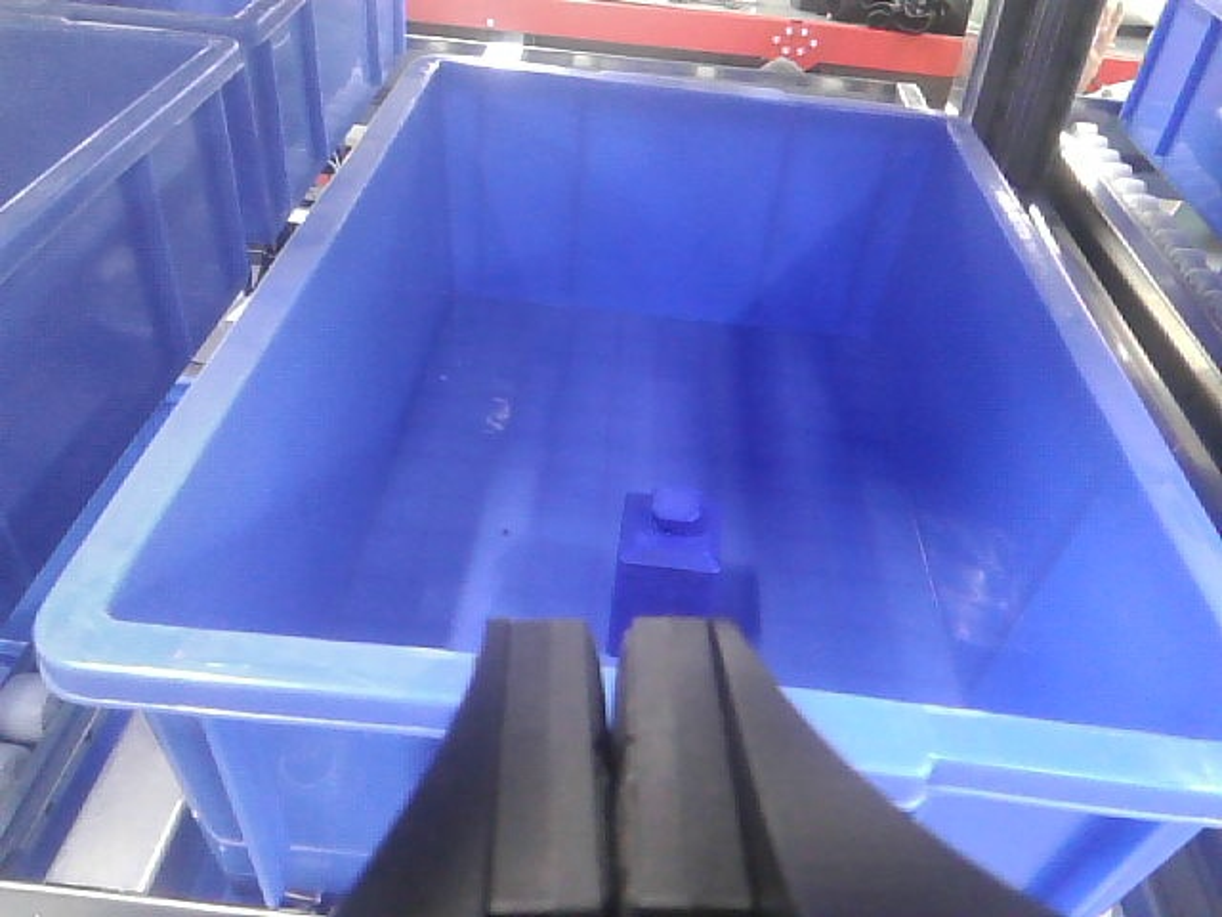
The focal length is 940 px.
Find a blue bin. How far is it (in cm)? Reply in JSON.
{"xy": [569, 291], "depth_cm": 68.2}
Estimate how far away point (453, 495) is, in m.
0.53
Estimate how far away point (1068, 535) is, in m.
0.39
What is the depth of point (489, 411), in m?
0.59
